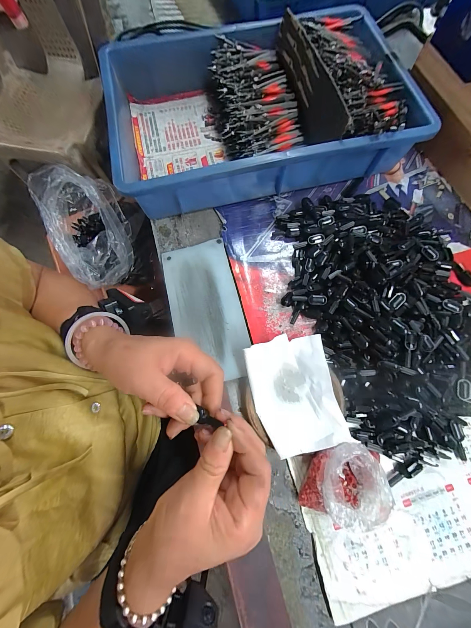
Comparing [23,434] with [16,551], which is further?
[23,434]

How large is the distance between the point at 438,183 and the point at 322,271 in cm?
26.6

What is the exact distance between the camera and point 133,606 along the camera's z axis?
0.566ft

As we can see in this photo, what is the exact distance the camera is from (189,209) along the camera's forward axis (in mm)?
361

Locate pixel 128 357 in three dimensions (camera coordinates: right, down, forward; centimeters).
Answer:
(-9.2, 3.8, 20.3)

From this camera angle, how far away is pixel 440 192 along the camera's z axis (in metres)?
0.38

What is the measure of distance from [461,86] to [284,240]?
0.31 meters

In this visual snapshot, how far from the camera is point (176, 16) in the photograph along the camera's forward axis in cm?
52.3

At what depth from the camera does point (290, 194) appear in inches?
15.15

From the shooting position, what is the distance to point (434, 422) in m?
0.27

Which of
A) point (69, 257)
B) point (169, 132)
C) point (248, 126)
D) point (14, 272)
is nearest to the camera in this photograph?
point (14, 272)

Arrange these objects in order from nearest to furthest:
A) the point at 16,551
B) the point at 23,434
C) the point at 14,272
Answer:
the point at 16,551 → the point at 23,434 → the point at 14,272

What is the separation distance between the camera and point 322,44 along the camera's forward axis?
35.2 centimetres

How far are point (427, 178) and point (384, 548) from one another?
510 millimetres

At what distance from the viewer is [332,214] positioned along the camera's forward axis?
1.138 feet

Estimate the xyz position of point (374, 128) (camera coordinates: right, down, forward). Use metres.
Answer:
(0.178, -0.238, 0.303)

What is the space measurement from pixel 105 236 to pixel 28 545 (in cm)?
45.8

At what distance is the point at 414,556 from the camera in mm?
249

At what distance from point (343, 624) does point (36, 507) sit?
1.016ft

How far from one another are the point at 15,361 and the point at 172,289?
179mm

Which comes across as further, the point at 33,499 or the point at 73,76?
the point at 73,76

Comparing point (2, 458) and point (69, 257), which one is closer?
point (2, 458)

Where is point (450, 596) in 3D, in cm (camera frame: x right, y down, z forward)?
(21.9, 28.7, 24.1)
